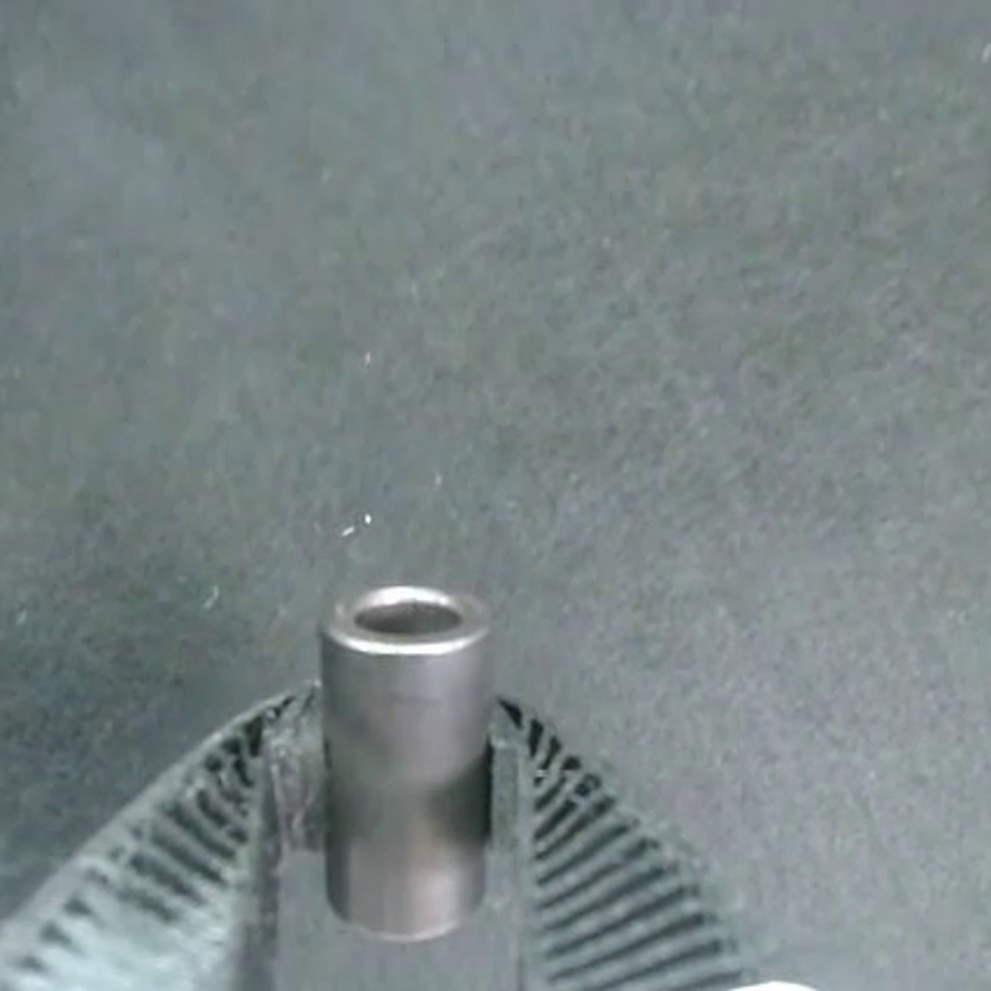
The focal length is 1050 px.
End to end, the sleeve spans about 4.1 centimeters.
The sleeve measures 1.8 centimeters across.
In this image, the depth of the black table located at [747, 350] is roughly 18.5 centimeters.
The depth of the sleeve is 11.5 centimeters.
